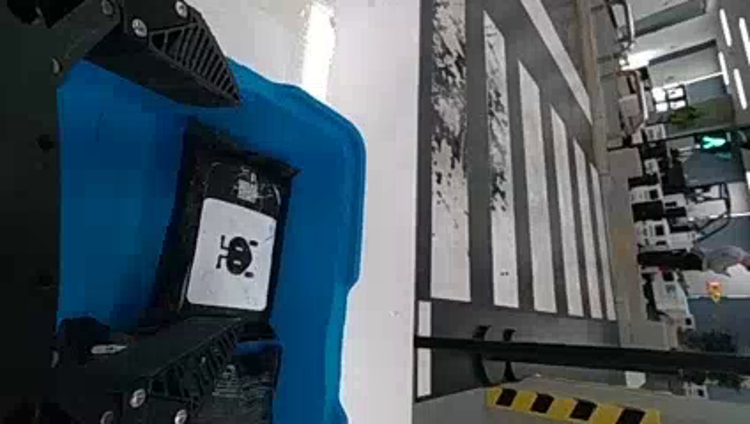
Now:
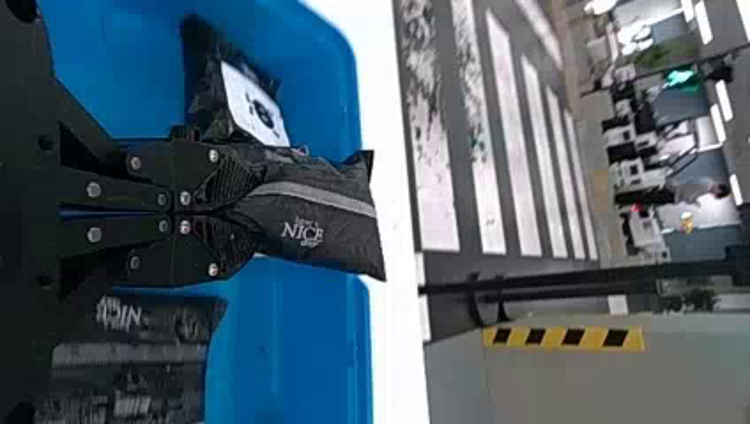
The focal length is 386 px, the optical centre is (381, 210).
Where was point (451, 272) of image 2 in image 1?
[459, 324]
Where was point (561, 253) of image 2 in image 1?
[577, 311]
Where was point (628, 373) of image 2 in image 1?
out of view
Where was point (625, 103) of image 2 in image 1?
[653, 162]
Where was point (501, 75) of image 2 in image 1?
[528, 124]
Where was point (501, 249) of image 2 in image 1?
[514, 303]
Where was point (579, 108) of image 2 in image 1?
[606, 163]
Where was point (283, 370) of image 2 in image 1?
out of view
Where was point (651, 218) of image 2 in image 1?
[676, 282]
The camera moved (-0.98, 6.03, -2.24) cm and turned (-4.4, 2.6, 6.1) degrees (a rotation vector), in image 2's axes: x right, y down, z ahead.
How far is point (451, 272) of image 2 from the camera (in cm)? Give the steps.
Match in image 1: (459, 324)
Lens distortion: small
Corrected for the turn = (459, 324) rotated by (4.4, -2.6, -6.1) degrees = (449, 284)
Shift in y = 284 - 272 = 12 px
Pixels from centre = 284 - 210 = 74 px
Depth = (focal length * move down - pixels from centre * move ahead) / shift = (386 * 6.03 - 74 * (-2.24)) / 12 = (2327.58 - (-165.76)) / 12 = 2493.34 / 12 = 207.8 cm
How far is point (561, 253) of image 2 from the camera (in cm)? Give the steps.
Match in image 1: (577, 311)
Lens distortion: small
Corrected for the turn = (577, 311) rotated by (4.4, -2.6, -6.1) degrees = (560, 259)
Shift in y = 259 - 253 = 6 px, too small to triangulate
Estimated depth: about 392.0 cm
